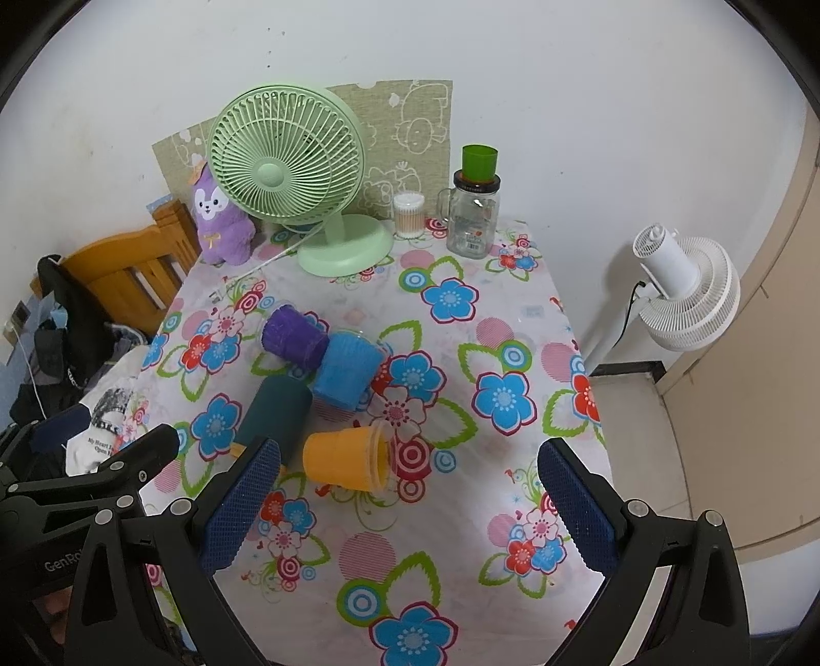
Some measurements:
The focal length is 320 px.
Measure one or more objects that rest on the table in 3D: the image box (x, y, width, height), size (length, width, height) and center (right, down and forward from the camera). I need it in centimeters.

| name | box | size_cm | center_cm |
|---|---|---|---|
| cotton swab container | [302, 420, 91, 75] | [8.8, 8.2, 7.5] | [-6.3, 12.0, 29.8] |
| cotton swab container | [313, 330, 71, 81] | [7.8, 6.0, 6.8] | [-7.2, 5.3, 35.5] |

